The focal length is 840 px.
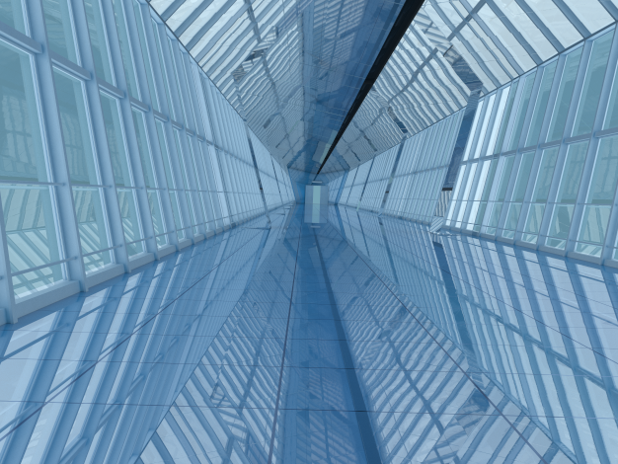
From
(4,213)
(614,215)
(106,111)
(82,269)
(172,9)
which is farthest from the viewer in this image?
(4,213)

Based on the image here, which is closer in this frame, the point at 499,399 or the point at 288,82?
the point at 499,399

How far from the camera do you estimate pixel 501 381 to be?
496cm

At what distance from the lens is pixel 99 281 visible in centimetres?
916

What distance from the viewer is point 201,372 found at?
4.95 metres

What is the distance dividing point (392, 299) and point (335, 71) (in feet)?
38.4

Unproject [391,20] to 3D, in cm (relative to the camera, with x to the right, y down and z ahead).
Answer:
(128, -314, 1279)

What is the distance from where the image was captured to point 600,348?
6.13m

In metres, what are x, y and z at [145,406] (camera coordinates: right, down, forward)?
(-0.71, 0.71, 4.20)

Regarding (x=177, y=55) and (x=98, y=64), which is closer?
(x=177, y=55)

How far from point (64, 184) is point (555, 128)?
29132mm

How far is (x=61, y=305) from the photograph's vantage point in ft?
24.3

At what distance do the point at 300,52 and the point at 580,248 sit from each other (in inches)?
664

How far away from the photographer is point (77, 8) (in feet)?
33.8

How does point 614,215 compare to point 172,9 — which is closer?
point 614,215

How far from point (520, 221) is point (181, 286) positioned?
42.4 ft

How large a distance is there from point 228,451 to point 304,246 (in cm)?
1335

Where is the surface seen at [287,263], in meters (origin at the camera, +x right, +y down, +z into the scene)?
(-0.29, 0.39, 12.64)

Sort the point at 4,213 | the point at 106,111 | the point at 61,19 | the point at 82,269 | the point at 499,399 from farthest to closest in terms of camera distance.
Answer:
the point at 61,19, the point at 4,213, the point at 106,111, the point at 82,269, the point at 499,399

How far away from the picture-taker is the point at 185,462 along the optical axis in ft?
11.2

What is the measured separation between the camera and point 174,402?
428cm

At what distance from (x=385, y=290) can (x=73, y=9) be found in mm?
5040

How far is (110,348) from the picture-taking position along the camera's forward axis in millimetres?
5591
